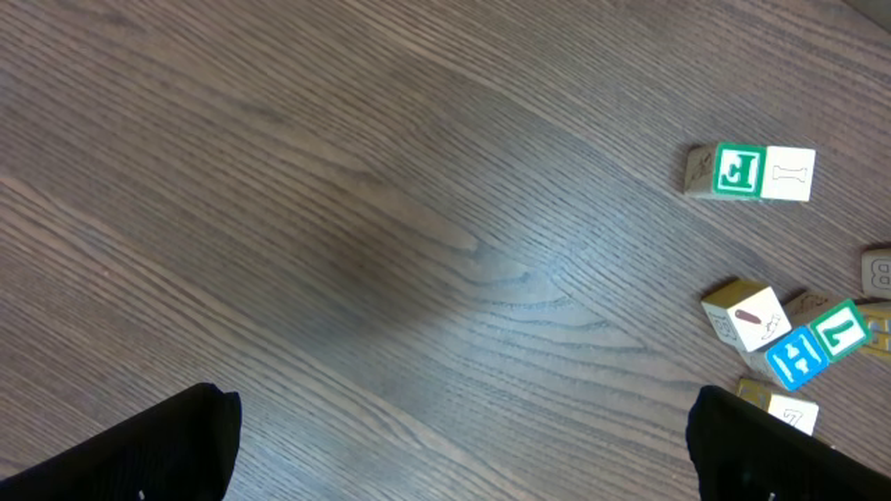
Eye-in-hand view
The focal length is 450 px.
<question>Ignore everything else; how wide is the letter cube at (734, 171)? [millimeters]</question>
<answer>Somewhere near 30 millimeters.</answer>
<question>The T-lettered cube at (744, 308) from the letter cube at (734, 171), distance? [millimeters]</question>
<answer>Roughly 82 millimeters.</answer>
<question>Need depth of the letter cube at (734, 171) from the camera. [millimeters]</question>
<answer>263 millimeters.</answer>
